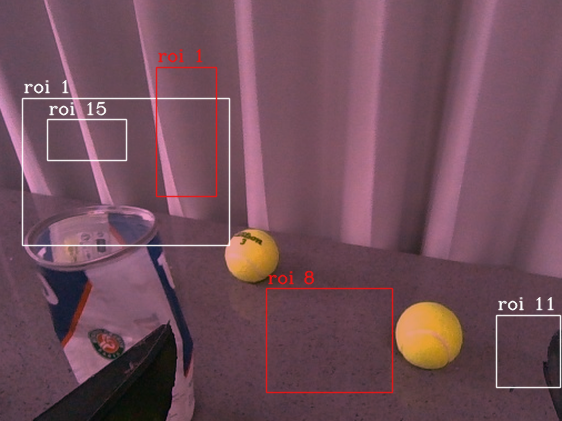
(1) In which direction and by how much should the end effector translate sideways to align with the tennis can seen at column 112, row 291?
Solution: Left by 5.2 inches.
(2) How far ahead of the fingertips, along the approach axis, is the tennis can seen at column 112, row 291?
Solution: Around 5.5 inches.
